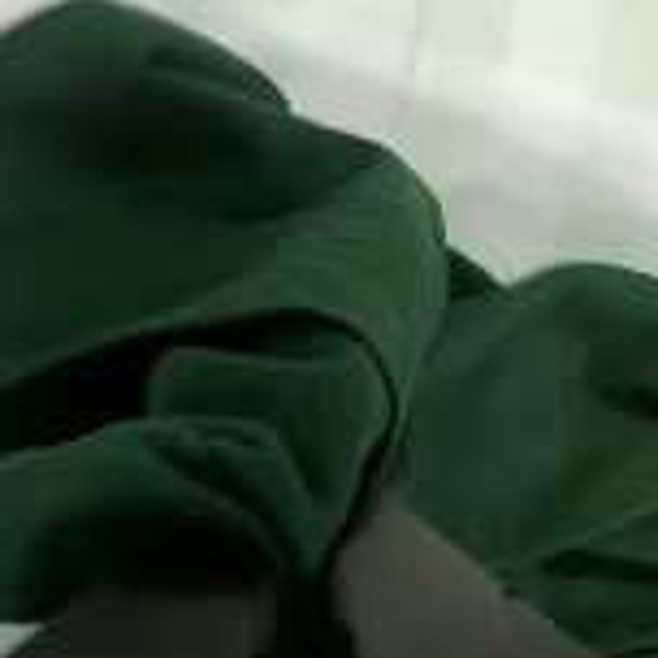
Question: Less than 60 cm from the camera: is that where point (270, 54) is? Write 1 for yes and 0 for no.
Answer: 1

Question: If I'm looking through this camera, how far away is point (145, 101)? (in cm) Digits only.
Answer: 26.0

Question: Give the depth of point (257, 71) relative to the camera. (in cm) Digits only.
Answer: 28.2

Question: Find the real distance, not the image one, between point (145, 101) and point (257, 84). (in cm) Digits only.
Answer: 3.5

